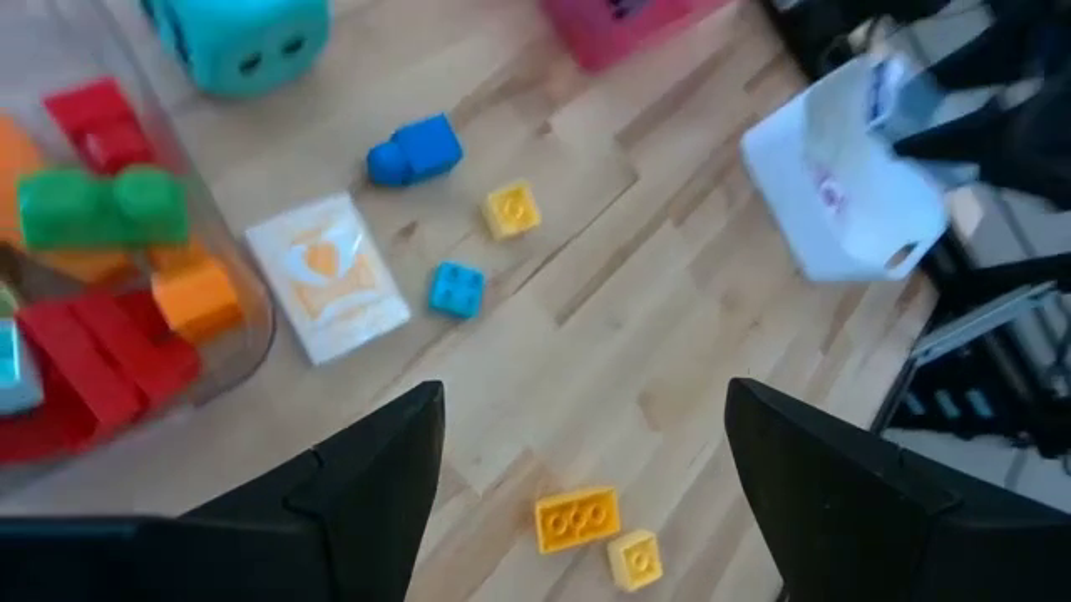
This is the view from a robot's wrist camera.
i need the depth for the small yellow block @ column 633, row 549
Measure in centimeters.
40.3 cm.
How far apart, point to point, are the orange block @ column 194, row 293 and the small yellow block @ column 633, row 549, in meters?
0.334 m.
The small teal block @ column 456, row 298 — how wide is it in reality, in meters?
0.034 m.
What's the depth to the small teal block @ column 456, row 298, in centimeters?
36.5 cm.
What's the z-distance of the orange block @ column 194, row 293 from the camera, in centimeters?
25.8 cm.
